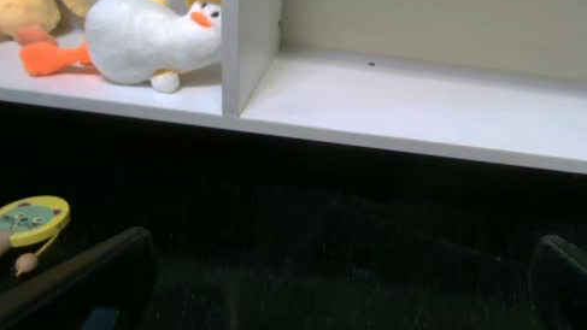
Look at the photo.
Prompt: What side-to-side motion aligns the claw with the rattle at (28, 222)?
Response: 25.1 centimetres left.

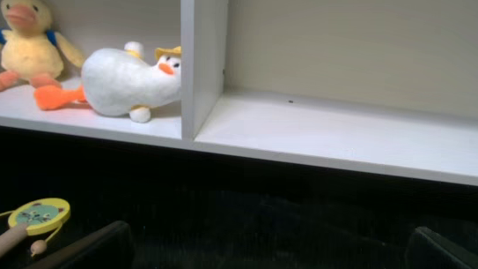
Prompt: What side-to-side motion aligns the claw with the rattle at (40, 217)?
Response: 25.1 centimetres left.

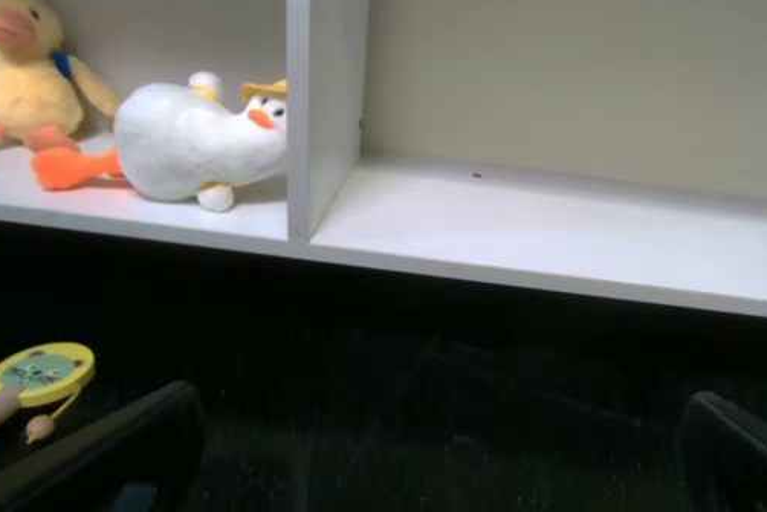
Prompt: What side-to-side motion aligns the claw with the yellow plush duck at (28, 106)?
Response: 31.9 centimetres left.

